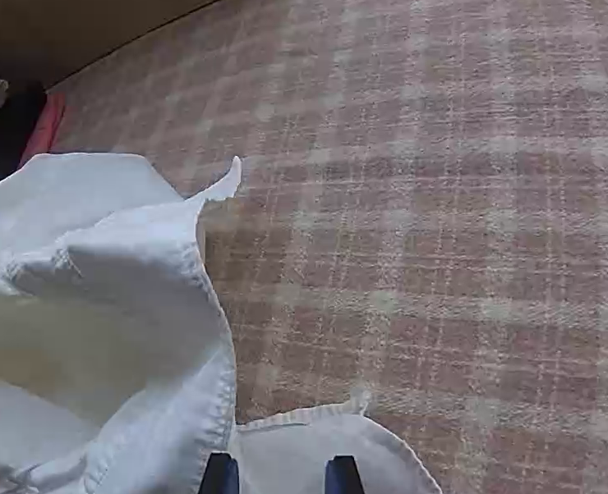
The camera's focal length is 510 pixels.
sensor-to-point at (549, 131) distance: 8.0 inches
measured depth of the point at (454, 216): 8.2 inches
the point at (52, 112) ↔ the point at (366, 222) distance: 16.4 inches
